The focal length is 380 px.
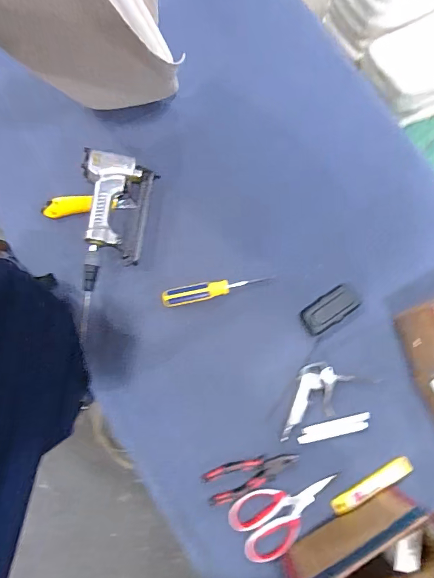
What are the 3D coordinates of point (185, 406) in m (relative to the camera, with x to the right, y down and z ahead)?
(-0.055, 0.206, 0.662)

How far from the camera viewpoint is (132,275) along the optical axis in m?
0.701

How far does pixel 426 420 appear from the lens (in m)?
0.629

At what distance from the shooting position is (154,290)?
2.278ft

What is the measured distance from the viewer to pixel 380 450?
0.630 metres

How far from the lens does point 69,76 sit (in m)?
0.599

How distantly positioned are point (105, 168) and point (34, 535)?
3.972 feet

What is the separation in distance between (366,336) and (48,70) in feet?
2.224

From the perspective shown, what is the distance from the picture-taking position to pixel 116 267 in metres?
0.694

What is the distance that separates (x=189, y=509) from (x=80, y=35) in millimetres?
719

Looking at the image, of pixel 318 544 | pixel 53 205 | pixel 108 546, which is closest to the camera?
pixel 318 544

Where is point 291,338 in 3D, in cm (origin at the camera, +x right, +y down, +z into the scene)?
(13.1, 8.7, 66.6)

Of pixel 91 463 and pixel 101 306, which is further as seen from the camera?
pixel 91 463

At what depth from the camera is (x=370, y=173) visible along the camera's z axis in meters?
0.734

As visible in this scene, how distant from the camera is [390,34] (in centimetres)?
118.2

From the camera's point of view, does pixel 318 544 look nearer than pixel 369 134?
Yes

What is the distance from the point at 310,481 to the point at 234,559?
0.555 feet

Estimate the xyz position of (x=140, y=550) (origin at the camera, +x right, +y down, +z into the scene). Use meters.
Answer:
(-0.256, 0.875, 1.268)

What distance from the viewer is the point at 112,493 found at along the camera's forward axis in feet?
4.241

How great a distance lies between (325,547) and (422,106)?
4.386ft

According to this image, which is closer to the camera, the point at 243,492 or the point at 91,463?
the point at 243,492

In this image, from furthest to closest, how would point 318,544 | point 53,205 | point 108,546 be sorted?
point 108,546, point 53,205, point 318,544

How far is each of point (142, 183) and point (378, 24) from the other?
1.003 m
